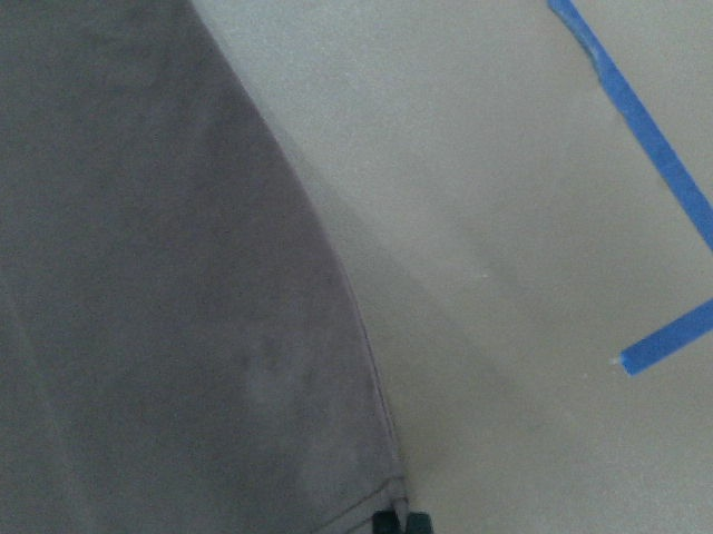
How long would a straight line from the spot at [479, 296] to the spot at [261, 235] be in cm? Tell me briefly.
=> Somewhere around 9.2 cm.
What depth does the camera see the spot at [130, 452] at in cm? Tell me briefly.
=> About 20.0 cm from the camera.
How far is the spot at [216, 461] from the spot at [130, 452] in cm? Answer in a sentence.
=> They're about 3.4 cm apart.
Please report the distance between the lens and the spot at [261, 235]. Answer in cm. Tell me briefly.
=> 21.1 cm.
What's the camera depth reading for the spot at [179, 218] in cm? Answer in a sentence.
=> I'd say 21.4 cm.
